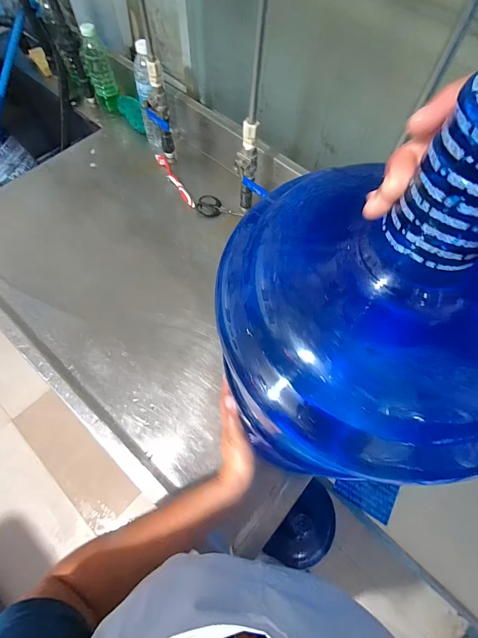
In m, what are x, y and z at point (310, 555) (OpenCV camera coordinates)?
(0.200, 0.664, 0.892)

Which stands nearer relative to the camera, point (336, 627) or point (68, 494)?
point (336, 627)

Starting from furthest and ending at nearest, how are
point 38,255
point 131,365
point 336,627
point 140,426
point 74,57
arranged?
point 74,57 → point 38,255 → point 131,365 → point 140,426 → point 336,627

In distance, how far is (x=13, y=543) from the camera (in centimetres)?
128.2

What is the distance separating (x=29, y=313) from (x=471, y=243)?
0.682m

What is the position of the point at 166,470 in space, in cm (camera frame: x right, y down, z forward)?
(-11.4, 23.8, 50.0)

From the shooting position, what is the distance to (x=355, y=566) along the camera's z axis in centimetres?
118.7

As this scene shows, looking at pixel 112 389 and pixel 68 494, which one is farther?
pixel 68 494

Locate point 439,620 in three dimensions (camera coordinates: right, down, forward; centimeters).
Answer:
(69.9, 104.9, 110.3)

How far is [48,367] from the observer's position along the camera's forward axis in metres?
0.550

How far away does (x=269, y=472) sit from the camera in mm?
496

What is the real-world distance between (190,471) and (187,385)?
0.142 m

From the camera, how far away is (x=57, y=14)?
0.732m

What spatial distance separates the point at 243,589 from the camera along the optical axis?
0.255 meters

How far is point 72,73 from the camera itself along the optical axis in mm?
831

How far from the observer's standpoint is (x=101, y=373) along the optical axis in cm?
56.6

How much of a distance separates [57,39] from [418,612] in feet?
6.729

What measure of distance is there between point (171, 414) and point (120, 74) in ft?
2.786

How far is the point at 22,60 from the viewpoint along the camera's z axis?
0.960 meters

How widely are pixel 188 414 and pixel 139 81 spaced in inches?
27.05

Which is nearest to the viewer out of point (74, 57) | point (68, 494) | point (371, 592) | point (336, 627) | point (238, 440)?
point (336, 627)

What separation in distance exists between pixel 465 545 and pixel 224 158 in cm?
106.6

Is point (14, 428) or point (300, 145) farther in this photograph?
point (14, 428)
